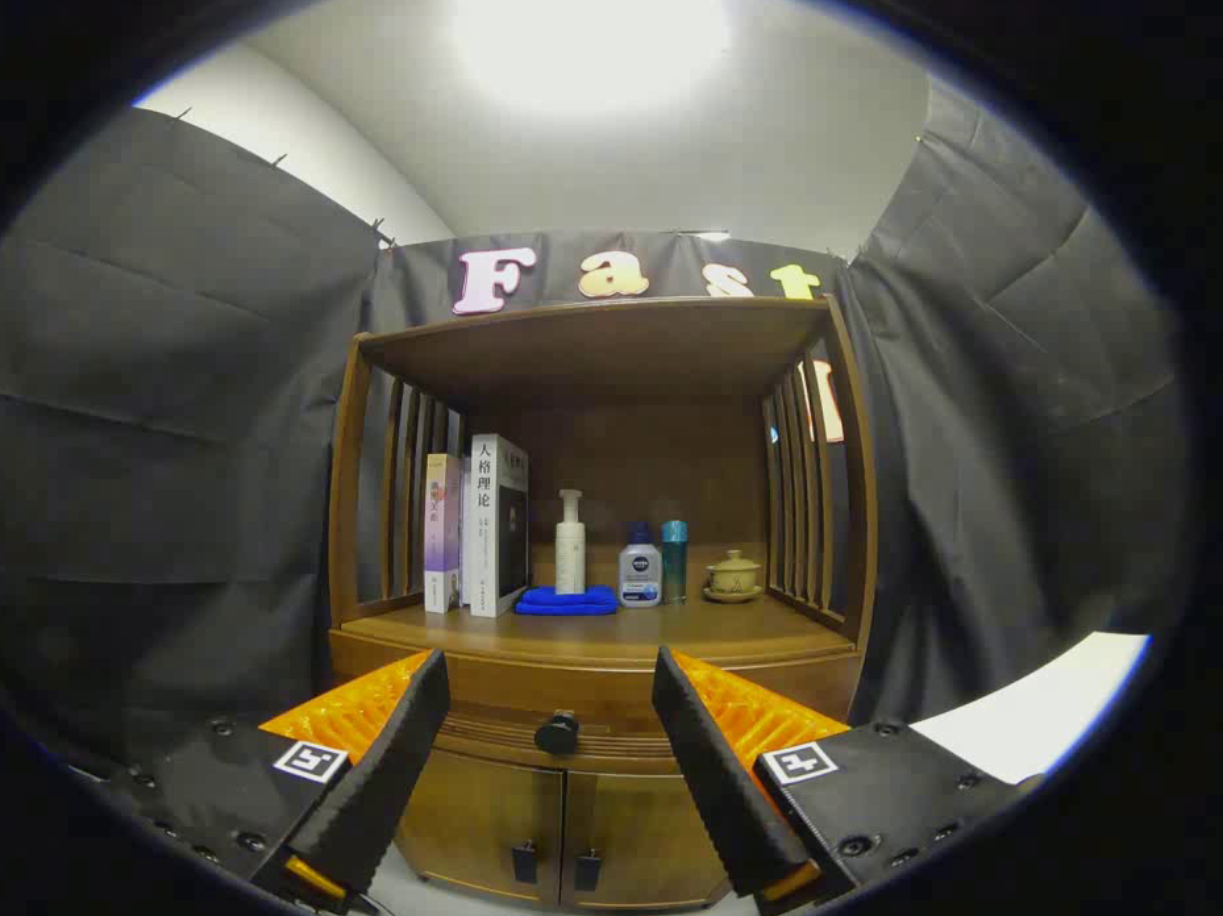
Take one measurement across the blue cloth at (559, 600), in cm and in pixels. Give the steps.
True size ≈ 12.7 cm
Edge pixels: (519, 600), (616, 600)
Apparent size = 616 − 519 = 97 px
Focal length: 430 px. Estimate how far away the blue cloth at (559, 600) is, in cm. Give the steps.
Depth = focal length × true size / apparent size = 430 × 12.7 / 97 = 56.3 cm
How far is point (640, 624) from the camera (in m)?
0.486
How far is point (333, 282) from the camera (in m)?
1.180
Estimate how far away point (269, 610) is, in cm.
75.2
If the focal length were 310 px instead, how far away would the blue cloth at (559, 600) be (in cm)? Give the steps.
Depth = focal length × true size / apparent size = 310 × 12.7 / 97 = 40.6 cm
